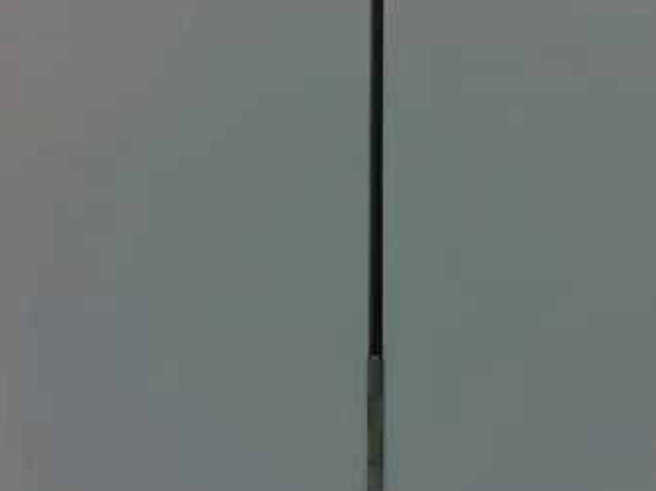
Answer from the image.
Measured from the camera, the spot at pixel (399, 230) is 35.3 cm away.
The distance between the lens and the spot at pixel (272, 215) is 35.8 cm.
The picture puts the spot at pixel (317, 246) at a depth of 35.7 cm.
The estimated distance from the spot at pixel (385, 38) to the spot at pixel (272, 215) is 6.2 cm.
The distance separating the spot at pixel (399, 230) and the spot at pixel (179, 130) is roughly 7.3 cm.
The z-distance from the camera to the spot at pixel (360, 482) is 36.5 cm.
